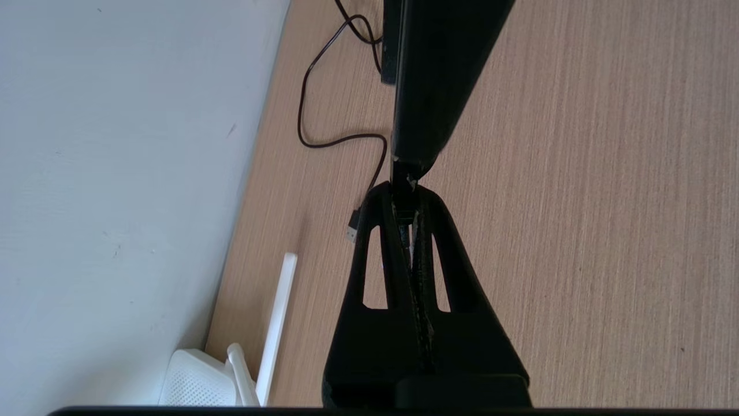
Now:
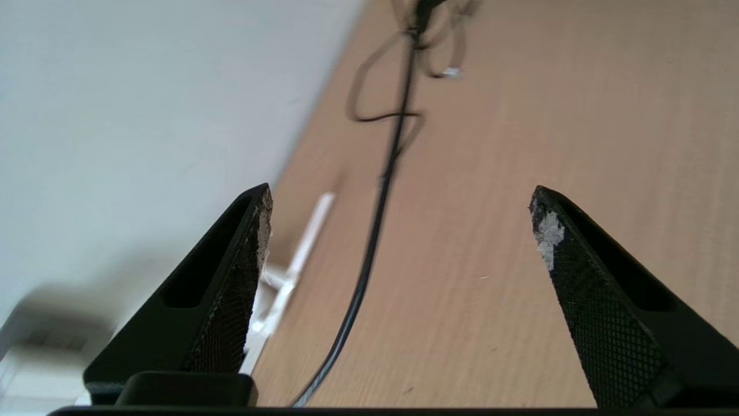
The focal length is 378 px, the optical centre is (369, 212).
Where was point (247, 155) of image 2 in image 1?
[187, 219]
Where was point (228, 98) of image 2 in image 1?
[142, 160]
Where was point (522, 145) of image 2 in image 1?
[517, 172]
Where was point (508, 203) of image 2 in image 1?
[511, 253]
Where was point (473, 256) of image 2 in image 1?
hidden
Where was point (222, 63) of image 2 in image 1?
[122, 120]
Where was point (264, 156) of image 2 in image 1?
[208, 214]
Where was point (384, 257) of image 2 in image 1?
hidden
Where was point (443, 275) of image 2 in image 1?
hidden
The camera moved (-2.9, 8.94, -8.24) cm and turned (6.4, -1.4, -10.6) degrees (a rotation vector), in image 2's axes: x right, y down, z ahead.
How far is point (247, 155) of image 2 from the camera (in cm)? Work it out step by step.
Same point in image 1: (187, 219)
Lens distortion: small
Corrected for the turn = (187, 219) rotated by (-6.4, 1.4, 10.6) degrees = (196, 228)
Disparity in y = 228 - 155 = 73 px
Pixels from centre = 228 - 212 = 16 px
Depth = (focal length * move down - pixels from centre * move ahead) / disparity = (378 * 8.94 - 16 * (-8.24)) / 73 = (3379.32 - (-131.84)) / 73 = 3511.16 / 73 = 48.1 cm
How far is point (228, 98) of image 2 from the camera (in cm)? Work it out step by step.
Same point in image 1: (142, 160)
Lens distortion: small
Corrected for the turn = (142, 160) rotated by (-6.4, 1.4, 10.6) degrees = (167, 164)
Disparity in y = 164 - 98 = 66 px
Pixels from centre = 164 - 212 = -48 px
Depth = (focal length * move down - pixels from centre * move ahead) / disparity = (378 * 8.94 - (-48) * (-8.24)) / 66 = (3379.32 - 395.52) / 66 = 2983.8 / 66 = 45.2 cm
